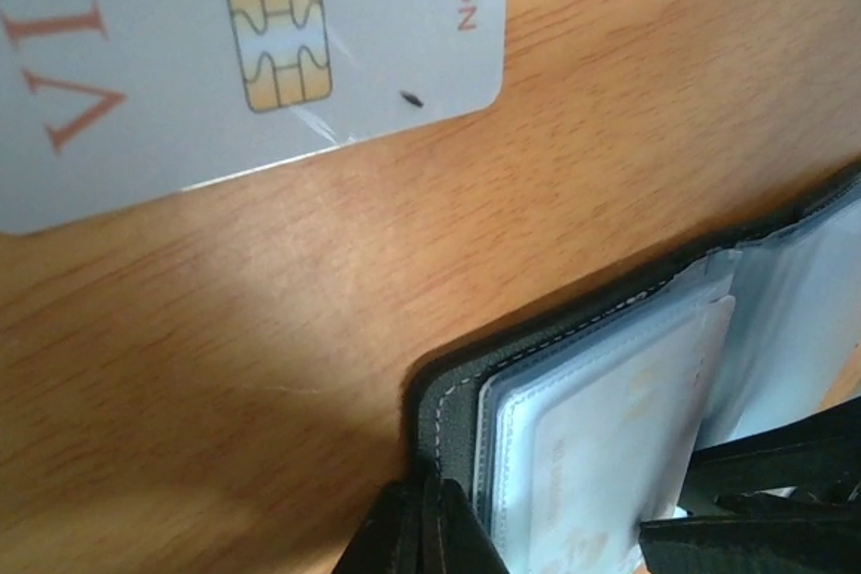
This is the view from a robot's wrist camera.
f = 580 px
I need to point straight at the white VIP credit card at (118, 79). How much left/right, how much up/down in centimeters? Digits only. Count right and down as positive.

-2.4, -6.8

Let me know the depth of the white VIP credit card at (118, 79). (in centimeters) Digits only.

4.6

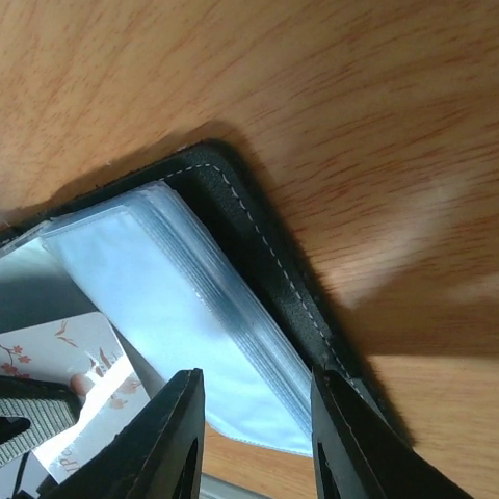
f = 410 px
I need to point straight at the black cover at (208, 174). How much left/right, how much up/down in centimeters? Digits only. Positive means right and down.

-0.9, -5.1

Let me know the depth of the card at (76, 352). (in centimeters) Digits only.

14.1

